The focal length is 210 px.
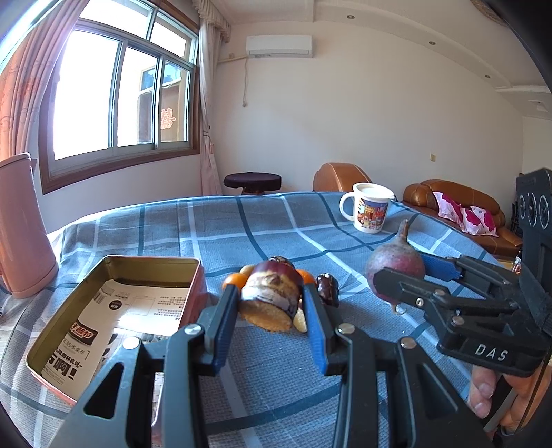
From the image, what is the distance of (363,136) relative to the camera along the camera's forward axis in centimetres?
212.9

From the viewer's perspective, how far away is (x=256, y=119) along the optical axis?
2244 mm

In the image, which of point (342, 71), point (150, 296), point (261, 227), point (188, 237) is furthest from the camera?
point (342, 71)

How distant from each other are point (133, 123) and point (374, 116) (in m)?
2.509

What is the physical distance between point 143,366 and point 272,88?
2690mm

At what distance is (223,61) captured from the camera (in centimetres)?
191.8

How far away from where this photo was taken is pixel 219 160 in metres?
2.471

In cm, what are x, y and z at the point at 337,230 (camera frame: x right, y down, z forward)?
(15.3, -1.2, 45.9)

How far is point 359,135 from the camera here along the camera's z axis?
213.5 centimetres

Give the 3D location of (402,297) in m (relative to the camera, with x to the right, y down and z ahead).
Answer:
(0.082, 0.038, 0.108)

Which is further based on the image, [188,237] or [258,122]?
[258,122]

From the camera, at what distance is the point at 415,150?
2.055 metres

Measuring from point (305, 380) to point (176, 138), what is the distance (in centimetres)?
232.8

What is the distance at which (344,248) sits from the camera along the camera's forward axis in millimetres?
374

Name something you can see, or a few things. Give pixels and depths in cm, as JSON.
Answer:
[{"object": "open tin box", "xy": [156, 261], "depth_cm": 23.6}, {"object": "beet", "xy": [393, 265], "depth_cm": 12.6}]

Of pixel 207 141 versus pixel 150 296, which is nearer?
pixel 150 296

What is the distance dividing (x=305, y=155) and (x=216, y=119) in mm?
1186

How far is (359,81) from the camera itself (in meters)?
1.851
